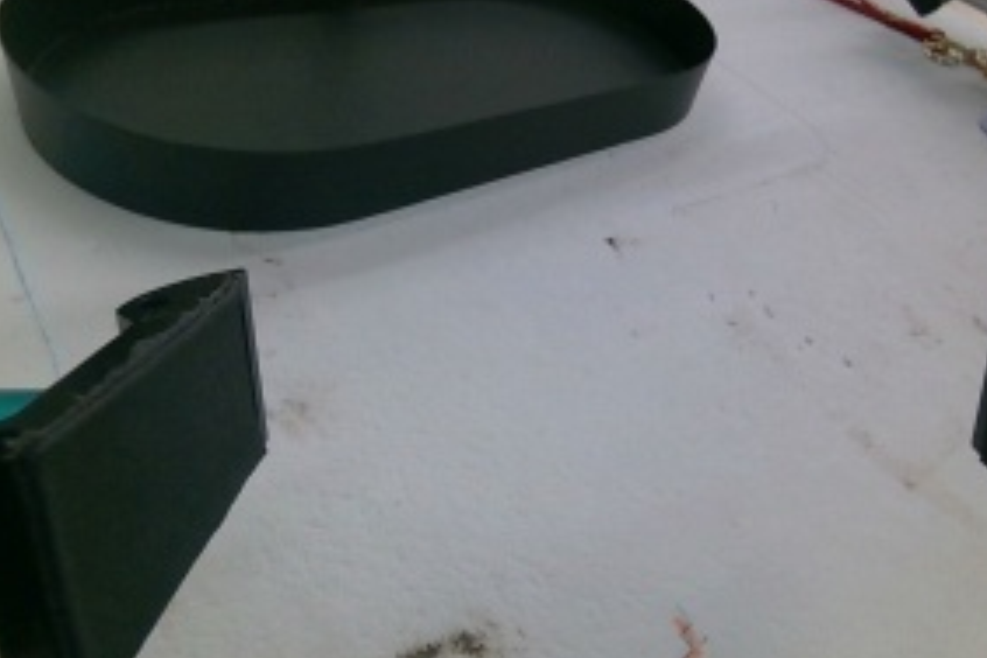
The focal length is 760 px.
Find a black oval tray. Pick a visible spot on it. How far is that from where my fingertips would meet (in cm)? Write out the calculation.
Where the fingertips would meet: at (607, 312), depth ~ 11.4 cm
Black oval tray: at (278, 78), depth ~ 30.4 cm
Forward = object depth - fingertip depth = 30.4 - 11.4 = 19.0 cm
Right of the fingertips ~ -11.6 cm
Down from the fingertips ~ -8.1 cm
Straight-line distance = sqrt(forward**2 + right**2 + down**2) = sqrt(19.0**2 + (-11.6)**2 + (-8.1)**2) = 23.7 cm
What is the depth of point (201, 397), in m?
0.078
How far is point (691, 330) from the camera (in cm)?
25.2
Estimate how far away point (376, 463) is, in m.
0.187
